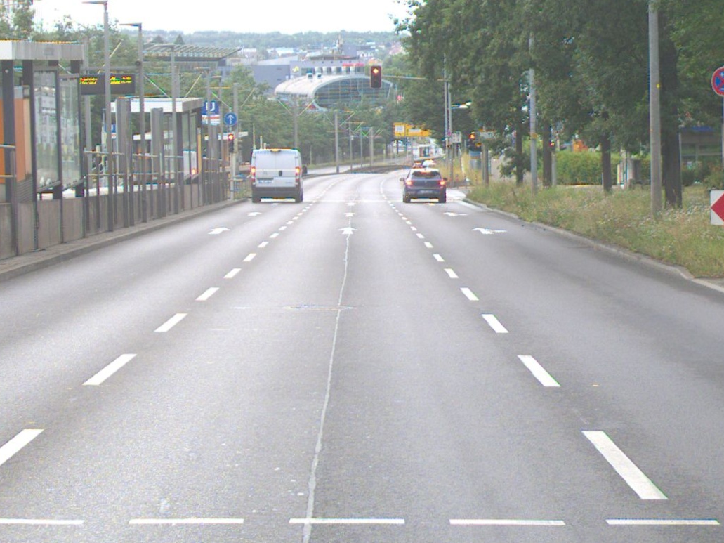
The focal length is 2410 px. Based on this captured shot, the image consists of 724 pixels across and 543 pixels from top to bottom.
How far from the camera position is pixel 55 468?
41.3 ft

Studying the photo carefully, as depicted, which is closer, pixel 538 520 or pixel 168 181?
pixel 538 520

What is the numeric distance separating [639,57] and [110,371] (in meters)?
30.2

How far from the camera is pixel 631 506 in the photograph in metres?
11.3

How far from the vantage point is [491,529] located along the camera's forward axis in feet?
34.5

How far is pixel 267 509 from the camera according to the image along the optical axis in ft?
36.7

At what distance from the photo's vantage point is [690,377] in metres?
18.3

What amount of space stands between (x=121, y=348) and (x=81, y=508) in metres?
9.79

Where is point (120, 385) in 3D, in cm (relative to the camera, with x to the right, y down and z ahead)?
(-175, 82, 1743)

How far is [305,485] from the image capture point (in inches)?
474

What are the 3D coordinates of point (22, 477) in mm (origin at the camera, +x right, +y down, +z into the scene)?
(-1736, 1043, 12327)

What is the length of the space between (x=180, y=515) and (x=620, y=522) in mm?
1983

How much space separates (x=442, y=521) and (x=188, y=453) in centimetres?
291

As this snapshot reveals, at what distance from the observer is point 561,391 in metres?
17.1

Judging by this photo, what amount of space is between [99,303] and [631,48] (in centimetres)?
2169

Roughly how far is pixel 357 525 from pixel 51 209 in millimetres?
30622

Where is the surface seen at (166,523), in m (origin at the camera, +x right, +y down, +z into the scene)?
(-0.87, 1.11, 10.68)

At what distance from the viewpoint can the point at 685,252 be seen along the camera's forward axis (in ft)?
125

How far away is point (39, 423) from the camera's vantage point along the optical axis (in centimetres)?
1475
